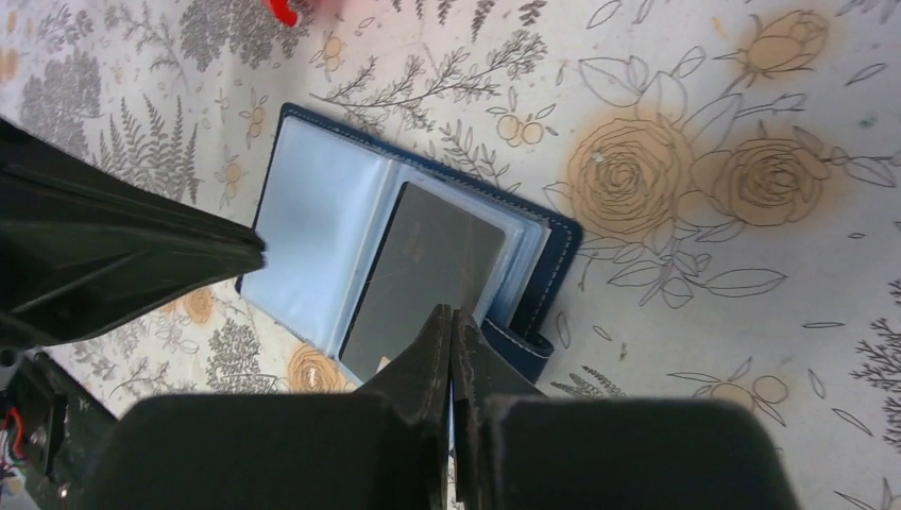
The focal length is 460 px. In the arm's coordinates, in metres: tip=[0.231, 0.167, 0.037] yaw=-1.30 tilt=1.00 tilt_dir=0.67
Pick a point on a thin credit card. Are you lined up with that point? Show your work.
Thin credit card: pixel (439, 250)
Where the gripper would land, going straight down: (498, 308)
Error right in the picture: about -0.019 m
Error up in the picture: about 0.022 m
Picture right, in the arm's axes = (cos(yaw), sin(yaw)) = (cos(-1.30), sin(-1.30)) = (0.267, -0.964)
Picture up, in the arm's axes = (-sin(yaw), cos(yaw)) = (0.964, 0.267)
Move = error right * picture right + error up * picture up = -0.019 * (0.267, -0.964) + 0.022 * (0.964, 0.267) = (0.016, 0.024) m
Goal = tip + move = (0.231, 0.167) + (0.016, 0.024) = (0.247, 0.191) m
Distance to move = sqrt(0.016^2 + 0.024^2) = 0.029 m
Lined up (within 0.02 m)? 0.029 >= 0.02, so no
